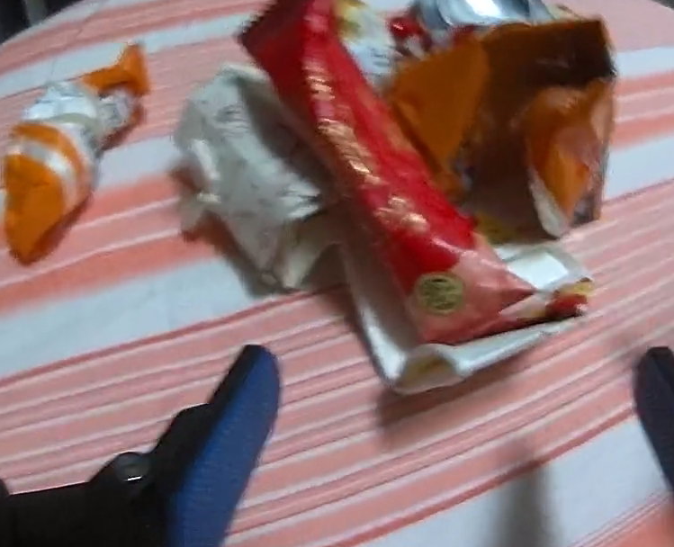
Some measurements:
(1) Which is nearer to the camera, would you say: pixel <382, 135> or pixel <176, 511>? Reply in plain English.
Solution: Pixel <176, 511>.
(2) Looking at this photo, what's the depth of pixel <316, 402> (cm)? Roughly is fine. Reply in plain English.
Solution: It's about 17 cm away.
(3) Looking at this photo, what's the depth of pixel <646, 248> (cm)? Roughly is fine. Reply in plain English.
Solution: Its depth is about 19 cm.
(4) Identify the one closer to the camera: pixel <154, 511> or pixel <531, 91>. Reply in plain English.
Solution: Pixel <154, 511> is closer.
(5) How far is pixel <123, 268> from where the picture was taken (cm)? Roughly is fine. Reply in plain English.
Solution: The depth is 20 cm.
